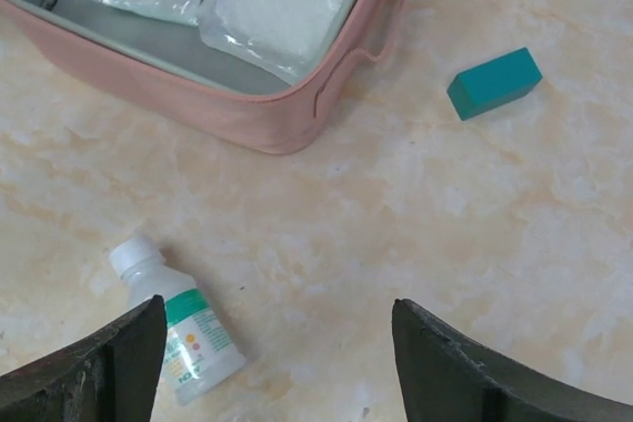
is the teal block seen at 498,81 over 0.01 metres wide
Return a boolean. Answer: True
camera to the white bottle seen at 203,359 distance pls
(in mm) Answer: Around 266 millimetres.
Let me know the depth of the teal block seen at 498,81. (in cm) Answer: Around 30.8 centimetres.
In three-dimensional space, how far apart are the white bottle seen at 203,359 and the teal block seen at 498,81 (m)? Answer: Around 0.251 metres.
